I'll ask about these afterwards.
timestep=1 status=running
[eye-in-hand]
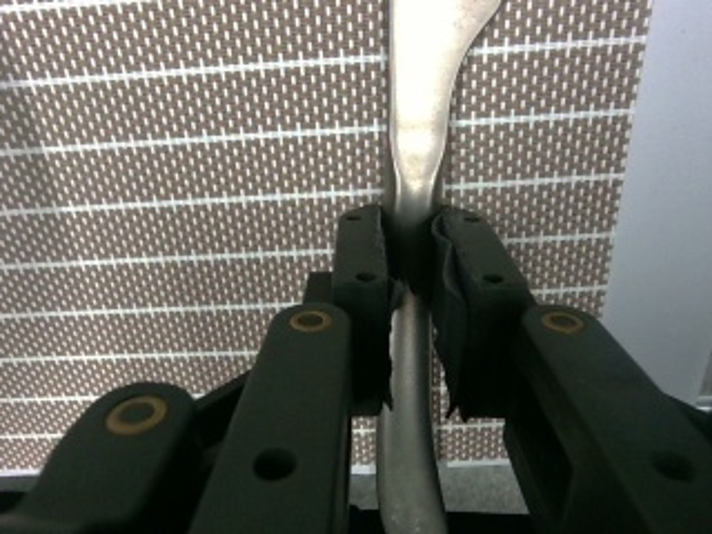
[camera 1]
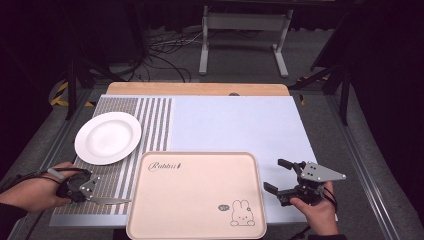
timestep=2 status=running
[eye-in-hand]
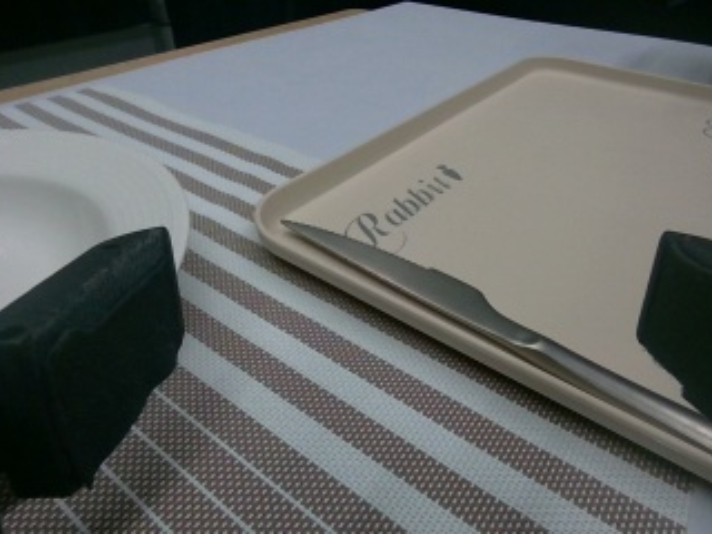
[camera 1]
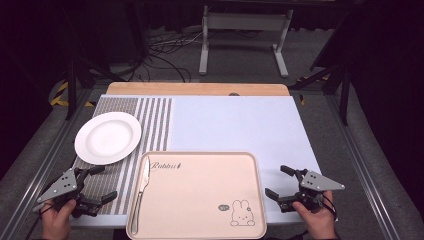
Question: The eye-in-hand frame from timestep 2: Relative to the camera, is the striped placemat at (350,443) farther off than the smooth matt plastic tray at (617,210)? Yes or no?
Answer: no

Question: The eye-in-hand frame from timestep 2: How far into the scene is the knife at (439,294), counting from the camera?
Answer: 7.8 in

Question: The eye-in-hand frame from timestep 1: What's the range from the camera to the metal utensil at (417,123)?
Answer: 3.7 in

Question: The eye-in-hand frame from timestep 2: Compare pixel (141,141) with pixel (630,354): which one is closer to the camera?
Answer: pixel (630,354)

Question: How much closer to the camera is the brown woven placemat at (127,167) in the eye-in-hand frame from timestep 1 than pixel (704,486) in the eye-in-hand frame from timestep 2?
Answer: 1.3 in

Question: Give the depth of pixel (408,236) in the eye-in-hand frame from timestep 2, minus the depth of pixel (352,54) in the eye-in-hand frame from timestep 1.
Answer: 5.5 in

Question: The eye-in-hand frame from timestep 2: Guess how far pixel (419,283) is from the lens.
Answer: 8.0 in

